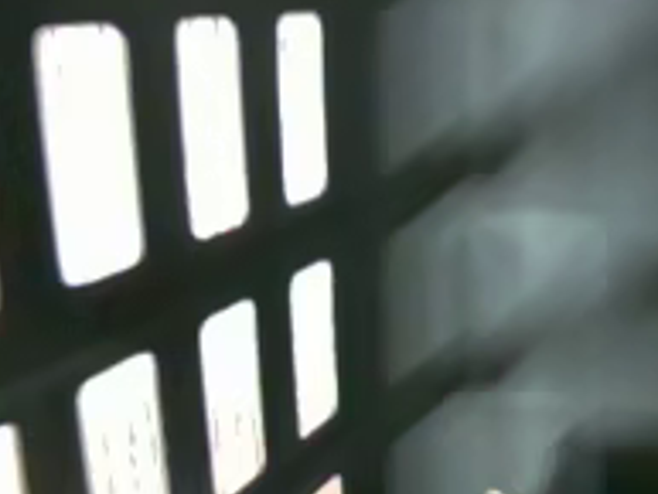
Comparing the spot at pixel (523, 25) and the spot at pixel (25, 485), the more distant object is the spot at pixel (523, 25).
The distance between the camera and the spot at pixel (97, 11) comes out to 12.0 cm.
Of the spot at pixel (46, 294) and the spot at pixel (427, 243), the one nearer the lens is the spot at pixel (46, 294).
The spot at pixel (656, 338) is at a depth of 17.5 cm.
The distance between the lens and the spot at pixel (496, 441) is 18.8 cm.
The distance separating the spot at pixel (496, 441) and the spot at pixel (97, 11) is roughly 10.1 cm.
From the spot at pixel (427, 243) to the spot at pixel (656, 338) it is 4.0 cm.
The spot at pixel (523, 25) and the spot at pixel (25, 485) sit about 9.9 cm from each other.
